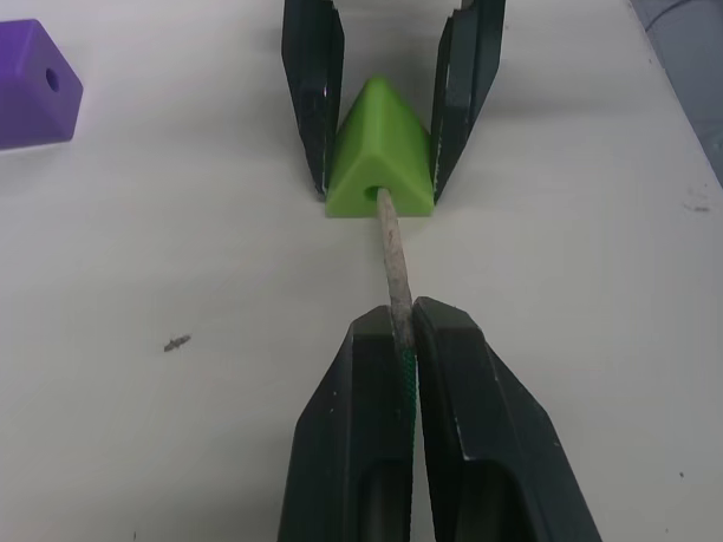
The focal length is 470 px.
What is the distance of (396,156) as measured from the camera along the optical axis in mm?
122

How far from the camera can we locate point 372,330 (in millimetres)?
80

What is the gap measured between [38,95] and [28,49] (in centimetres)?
1.5

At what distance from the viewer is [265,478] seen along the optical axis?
10.1cm

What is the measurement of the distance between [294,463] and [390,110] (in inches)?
3.94

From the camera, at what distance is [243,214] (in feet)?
0.449

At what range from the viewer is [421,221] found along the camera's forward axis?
131 millimetres

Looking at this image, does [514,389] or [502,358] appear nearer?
[514,389]

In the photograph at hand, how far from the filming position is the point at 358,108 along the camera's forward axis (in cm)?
13.4

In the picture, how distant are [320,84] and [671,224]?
10.3cm

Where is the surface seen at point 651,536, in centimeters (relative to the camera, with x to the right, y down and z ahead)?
(5.8, 5.4, 9.2)

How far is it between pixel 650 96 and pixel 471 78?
71 millimetres

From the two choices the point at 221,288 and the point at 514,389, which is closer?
the point at 514,389

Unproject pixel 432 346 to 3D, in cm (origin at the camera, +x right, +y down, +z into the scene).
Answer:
(1.1, 1.2, 7.5)

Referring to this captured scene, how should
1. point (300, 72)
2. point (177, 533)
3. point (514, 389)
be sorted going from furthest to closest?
point (300, 72)
point (177, 533)
point (514, 389)

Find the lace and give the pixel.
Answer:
(395, 255)

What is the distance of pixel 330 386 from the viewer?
0.071 metres

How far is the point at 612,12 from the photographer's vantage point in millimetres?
171
